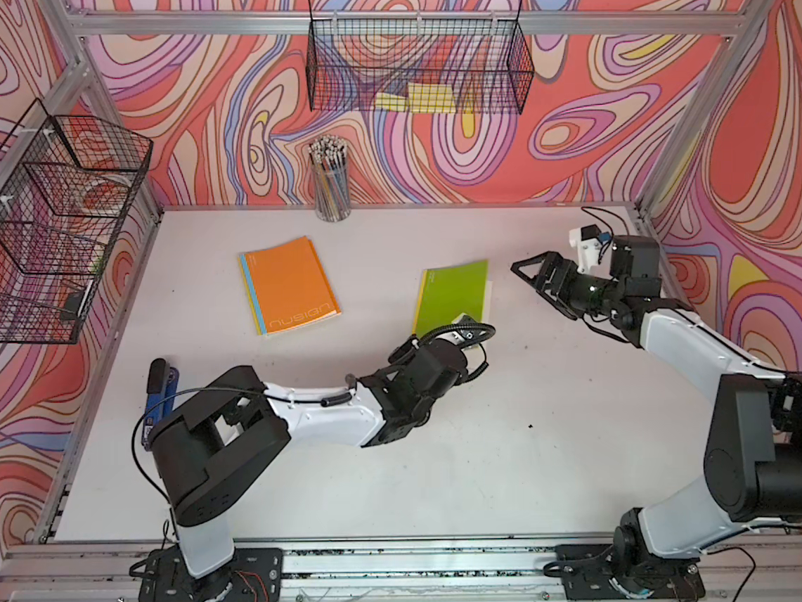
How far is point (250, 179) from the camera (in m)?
1.20
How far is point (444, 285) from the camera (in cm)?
107.2
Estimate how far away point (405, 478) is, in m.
0.84
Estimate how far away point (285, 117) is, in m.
1.07
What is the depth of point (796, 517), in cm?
46.4
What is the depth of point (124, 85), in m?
1.00
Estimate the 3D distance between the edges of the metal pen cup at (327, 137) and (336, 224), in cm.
20.2
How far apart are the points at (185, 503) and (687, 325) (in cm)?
57.7
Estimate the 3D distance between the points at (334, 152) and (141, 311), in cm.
52.0
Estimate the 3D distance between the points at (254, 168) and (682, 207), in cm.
95.7
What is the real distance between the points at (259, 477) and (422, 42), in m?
0.81
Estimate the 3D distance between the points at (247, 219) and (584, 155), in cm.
79.8
